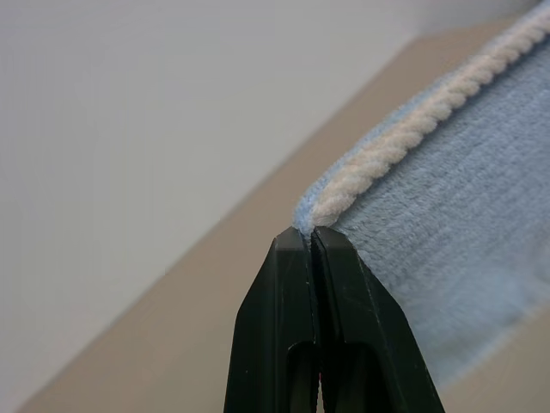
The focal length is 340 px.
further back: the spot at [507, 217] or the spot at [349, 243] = the spot at [507, 217]
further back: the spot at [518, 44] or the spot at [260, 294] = the spot at [518, 44]
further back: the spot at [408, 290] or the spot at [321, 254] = the spot at [408, 290]
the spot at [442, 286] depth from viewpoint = 0.113 m
